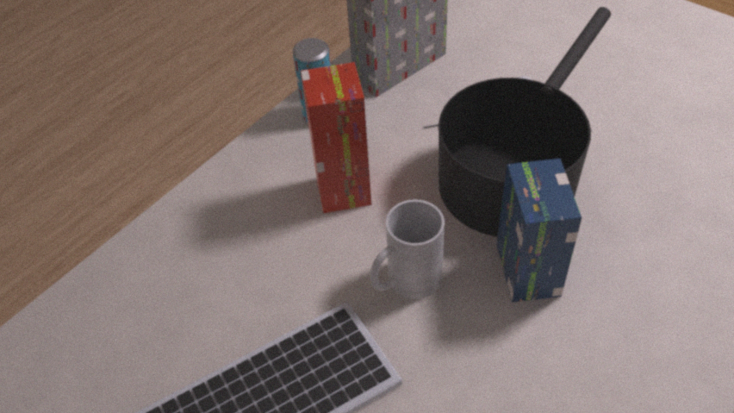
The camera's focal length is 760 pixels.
Pixel (505, 64) is it farther from camera than the box at (338, 135)?
1. Yes 2. No
1
The pot at (510, 134) is it farther from camera than the mug at (412, 259)?
1. No 2. Yes
2
Pixel (399, 263) is it farther from camera than pixel (16, 233)?
1. Yes 2. No
2
Pixel (84, 124) is it farther from camera than pixel (694, 138)?
1. No 2. Yes
2
